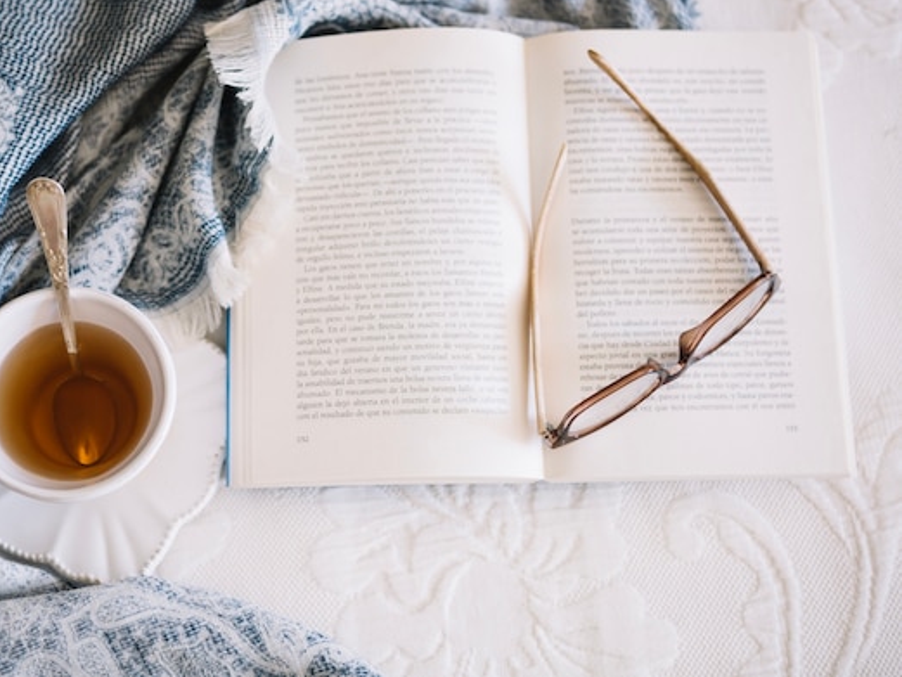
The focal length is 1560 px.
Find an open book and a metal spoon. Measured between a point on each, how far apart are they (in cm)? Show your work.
Open book: pixel (613, 264), depth ≈ 75.1 cm
Metal spoon: pixel (75, 390), depth ≈ 71.8 cm
Gap in the image plane ≈ 26.0 cm
Depth gap = 75.1 - 71.8 = 3.3 cm
Distance = √(gap in the image plane² + depth gap²) = √(26.0² + 3.3²) = 26.2 cm
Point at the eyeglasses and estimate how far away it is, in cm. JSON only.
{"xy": [689, 338], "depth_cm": 73.0}
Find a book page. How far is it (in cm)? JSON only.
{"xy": [393, 269], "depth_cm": 74.3}
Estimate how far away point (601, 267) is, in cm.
75.0
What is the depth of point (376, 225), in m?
0.749
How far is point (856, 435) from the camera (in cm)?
76.1
